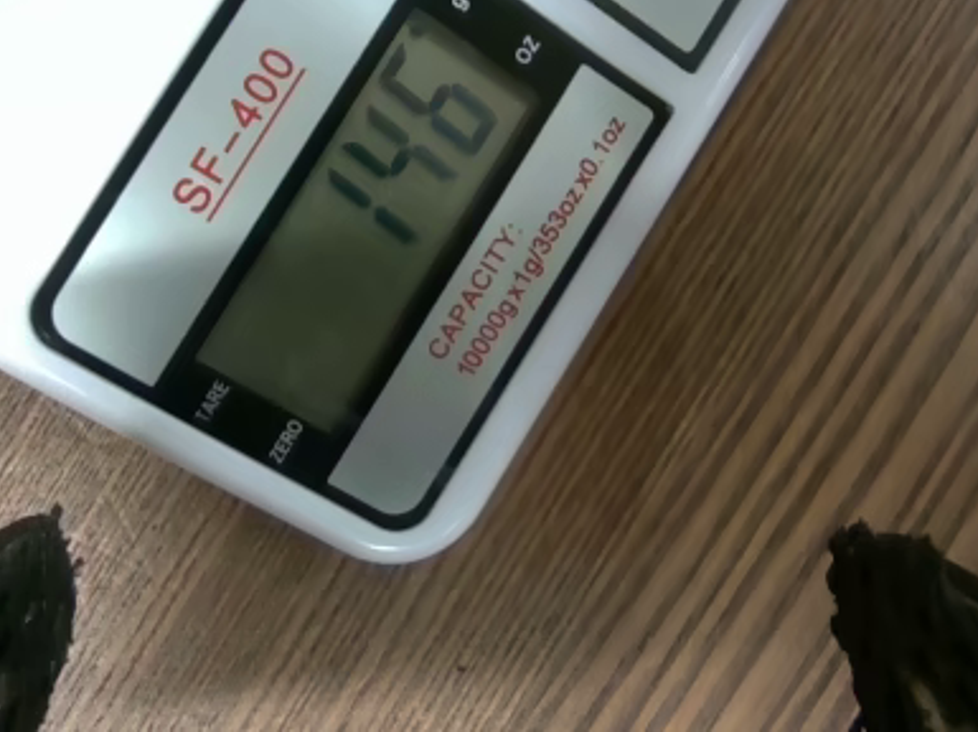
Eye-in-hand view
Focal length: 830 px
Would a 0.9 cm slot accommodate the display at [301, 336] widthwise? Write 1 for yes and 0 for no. 0
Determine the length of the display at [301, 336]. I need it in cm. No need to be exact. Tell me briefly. Somewhere around 5 cm.
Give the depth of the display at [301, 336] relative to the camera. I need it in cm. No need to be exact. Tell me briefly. The depth is 10 cm.
